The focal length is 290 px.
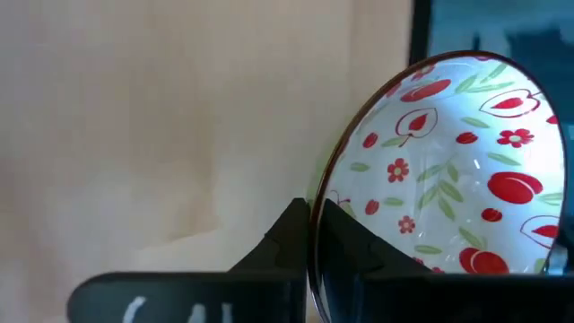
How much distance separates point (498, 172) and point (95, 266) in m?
0.205

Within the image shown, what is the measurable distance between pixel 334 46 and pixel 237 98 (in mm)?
67

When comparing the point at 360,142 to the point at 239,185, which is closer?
the point at 360,142

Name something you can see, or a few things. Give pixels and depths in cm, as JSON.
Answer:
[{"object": "little bowl", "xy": [448, 170], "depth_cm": 15.3}]

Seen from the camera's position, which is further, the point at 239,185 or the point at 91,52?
the point at 239,185

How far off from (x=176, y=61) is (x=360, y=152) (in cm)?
9.3

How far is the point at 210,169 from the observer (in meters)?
0.152

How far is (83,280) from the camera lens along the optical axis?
0.135 m

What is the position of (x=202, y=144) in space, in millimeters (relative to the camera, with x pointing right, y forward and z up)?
(-44, 147, 10)

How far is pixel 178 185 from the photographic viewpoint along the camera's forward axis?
14.6cm

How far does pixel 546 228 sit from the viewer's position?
0.143m

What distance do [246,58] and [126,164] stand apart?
77 mm

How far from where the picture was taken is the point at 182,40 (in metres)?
0.131

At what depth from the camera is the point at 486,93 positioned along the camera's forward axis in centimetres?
13.2

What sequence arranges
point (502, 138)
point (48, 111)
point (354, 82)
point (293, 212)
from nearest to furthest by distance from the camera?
1. point (293, 212)
2. point (48, 111)
3. point (502, 138)
4. point (354, 82)

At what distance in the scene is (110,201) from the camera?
0.435ft

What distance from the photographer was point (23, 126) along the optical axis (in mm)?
111

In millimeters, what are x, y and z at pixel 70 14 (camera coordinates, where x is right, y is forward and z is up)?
(-84, 110, 57)
